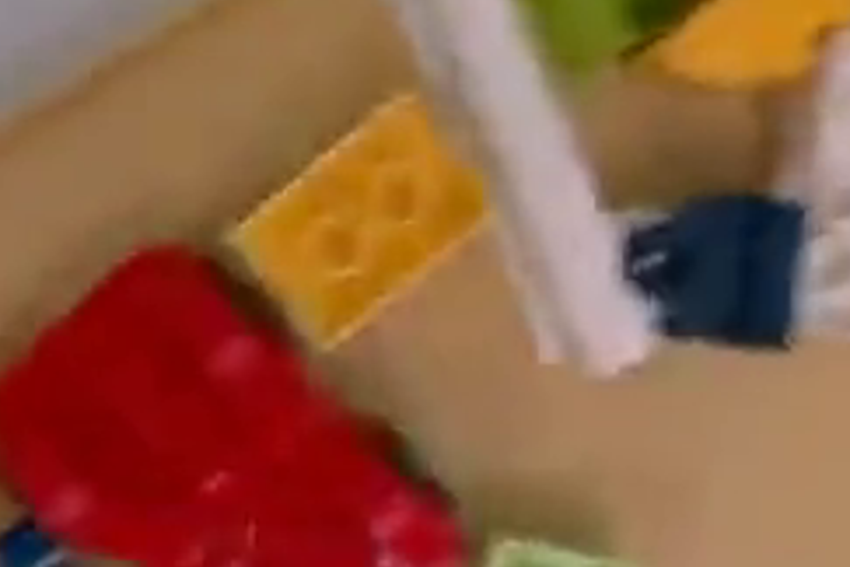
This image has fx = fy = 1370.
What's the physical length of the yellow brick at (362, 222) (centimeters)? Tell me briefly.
Approximately 4.8 centimetres.
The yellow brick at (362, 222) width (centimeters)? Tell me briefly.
3.2 centimetres, roughly.
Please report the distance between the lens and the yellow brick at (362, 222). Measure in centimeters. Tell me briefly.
That's 28.3 centimetres.
